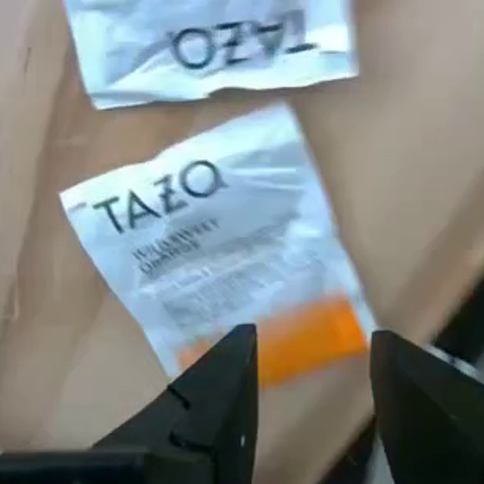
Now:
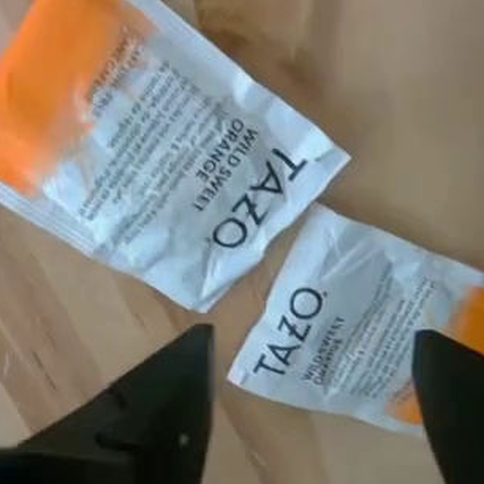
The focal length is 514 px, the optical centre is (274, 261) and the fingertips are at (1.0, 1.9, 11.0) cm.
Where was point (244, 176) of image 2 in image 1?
[255, 5]
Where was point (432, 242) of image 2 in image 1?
[343, 224]
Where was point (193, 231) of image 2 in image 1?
[165, 10]
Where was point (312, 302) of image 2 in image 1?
[207, 183]
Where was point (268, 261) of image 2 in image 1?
[202, 109]
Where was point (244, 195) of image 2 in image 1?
[239, 23]
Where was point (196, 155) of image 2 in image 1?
out of view
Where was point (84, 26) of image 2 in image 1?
out of view
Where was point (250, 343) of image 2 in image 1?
[114, 176]
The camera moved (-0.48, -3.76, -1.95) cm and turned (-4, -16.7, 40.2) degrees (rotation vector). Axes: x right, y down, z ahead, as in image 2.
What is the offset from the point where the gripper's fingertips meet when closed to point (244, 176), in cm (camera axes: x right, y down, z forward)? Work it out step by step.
Match in image 1: (255, 5)
Lens distortion: small
With the camera's turn undone = (255, 5) rotated by (4, 16.7, -40.2) degrees = (218, -9)
Parallax in y = -9 − 176 = -185 px
Pixels from centre = -9 − 261 = -270 px
Depth = (focal length × move down − pixels from centre × move ahead) ÷ parallax = (514 × (-3.76) − (-270) × (-1.95)) ÷ (-185) = (-1932.64 − 526.5) ÷ (-185) = -2459.14 ÷ (-185) = 13.3 cm
Right of the camera = (x − centre x) × depth ÷ focal length = (244 − 274) × 13.3 ÷ 514 = -0.8 cm
Down from the camera = (y − centre y) × depth ÷ focal length = (176 − 261) × 13.3 ÷ 514 = -2.2 cm
From the fingertips = (right, down, depth) − fingertips = (-0.8, -2.2, 13.3) − (1.0, 1.9, 11.0) = (-1.8, -4.1, 2.3) cm
Between the fingers? no
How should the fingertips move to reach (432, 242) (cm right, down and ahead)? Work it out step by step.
Match in image 1: (343, 224)
Lens distortion: small
With the camera's turn undone = (343, 224) rotated by (4, 16.7, -40.2) degrees = (437, 94)
Parallax in y = 94 − 242 = -148 px
Pixels from centre = 94 − 261 = -167 px
Depth = (focal length × move down − pixels from centre × move ahead) ÷ parallax = (514 × (-3.76) − (-167) × (-1.95)) ÷ (-148) = (-1932.64 − 325.65) ÷ (-148) = -2258.29 ÷ (-148) = 15.3 cm
Right of the camera = (x − centre x) × depth ÷ focal length = (432 − 274) × 15.3 ÷ 514 = 4.7 cm
Down from the camera = (y − centre y) × depth ÷ focal length = (242 − 261) × 15.3 ÷ 514 = -0.6 cm
From the fingertips = (right, down, depth) − fingertips = (4.7, -0.6, 15.3) − (1.0, 1.9, 11.0) = (3.7, -2.5, 4.3) cm
Between the fingers? no
